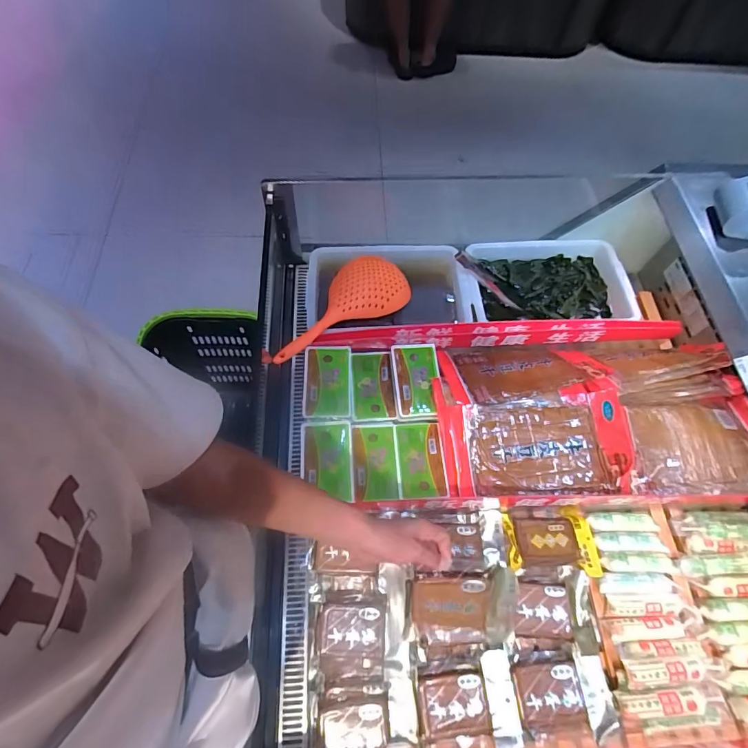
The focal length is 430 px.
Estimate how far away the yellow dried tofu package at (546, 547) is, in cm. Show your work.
Edges: (507, 547), (597, 547)
Physical span ≈ 15.9 cm
Apparent span = 597 - 507 = 90 px
Depth = focal length * physical span / apparent span = 430 * 15.9 / 90 = 76.0 cm
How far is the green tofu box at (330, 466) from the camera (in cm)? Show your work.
Edges: (341, 421), (341, 500)
Physical span ≈ 14.1 cm
Apparent span = 500 - 421 = 79 px
Depth = focal length * physical span / apparent span = 430 * 14.1 / 79 = 76.7 cm
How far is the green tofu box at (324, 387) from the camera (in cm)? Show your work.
Edges: (327, 347), (326, 419)
Physical span ≈ 13.8 cm
Apparent span = sqrt((327 - 326)^2 + (419 - 347)^2) = 72 px
Depth = focal length * physical span / apparent span = 430 * 13.8 / 72 = 82.4 cm
